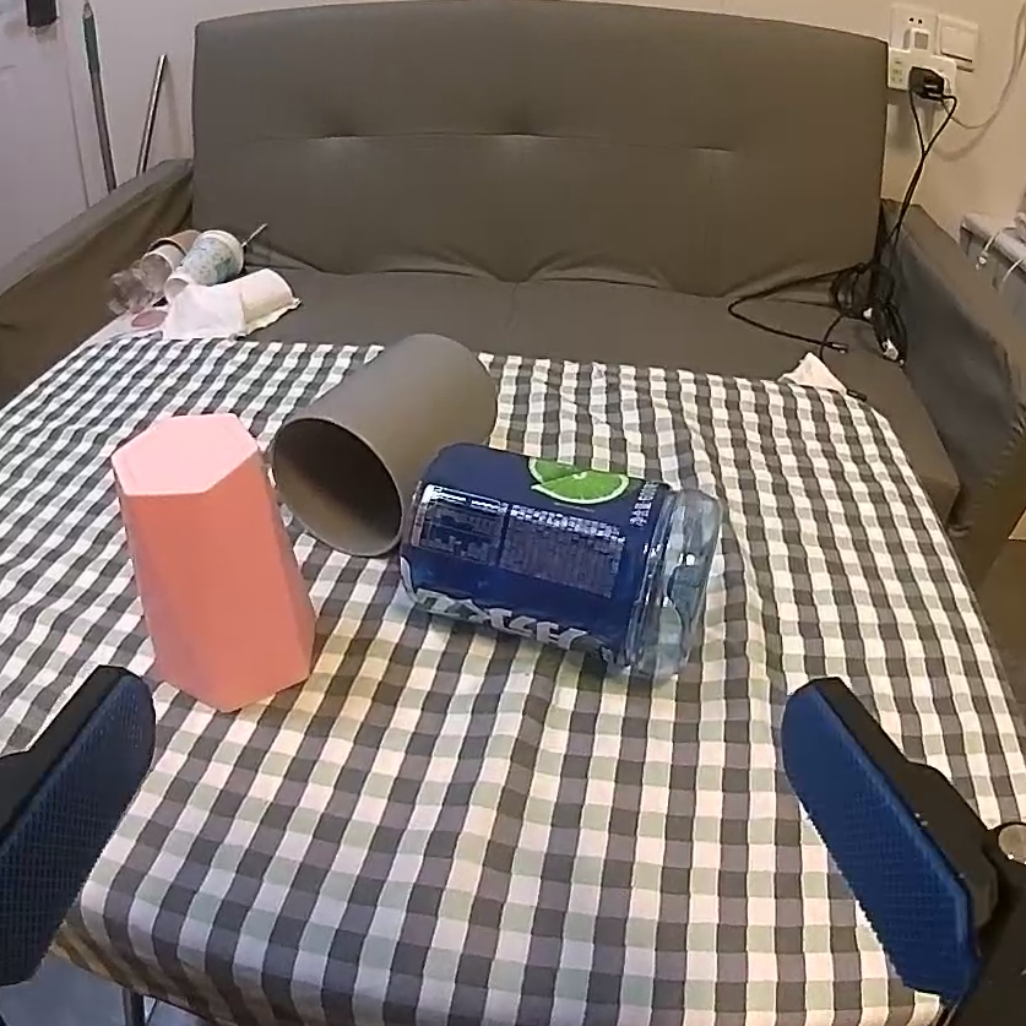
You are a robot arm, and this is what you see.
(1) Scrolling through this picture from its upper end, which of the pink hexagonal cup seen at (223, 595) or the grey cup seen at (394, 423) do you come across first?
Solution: The grey cup
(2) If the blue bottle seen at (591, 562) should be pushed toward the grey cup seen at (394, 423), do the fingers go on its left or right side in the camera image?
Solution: Right
